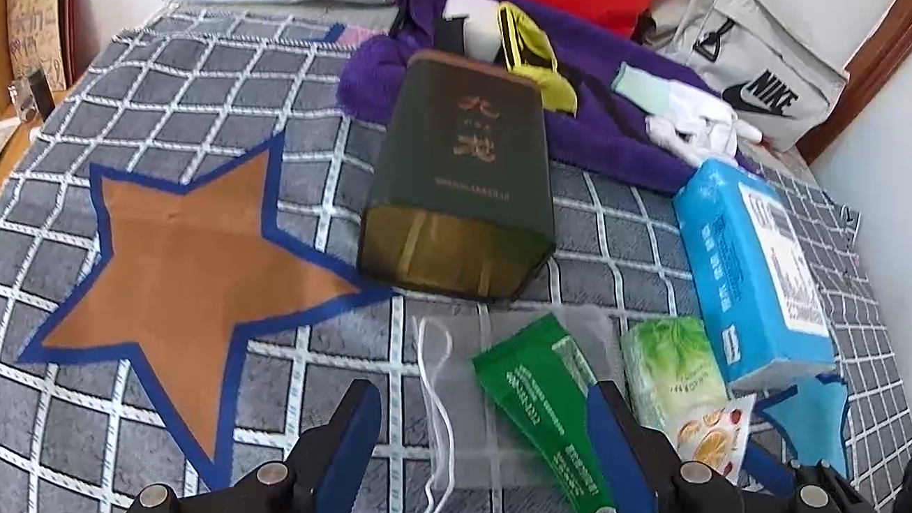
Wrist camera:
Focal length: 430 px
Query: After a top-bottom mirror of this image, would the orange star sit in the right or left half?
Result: left
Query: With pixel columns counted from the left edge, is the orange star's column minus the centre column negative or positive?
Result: negative
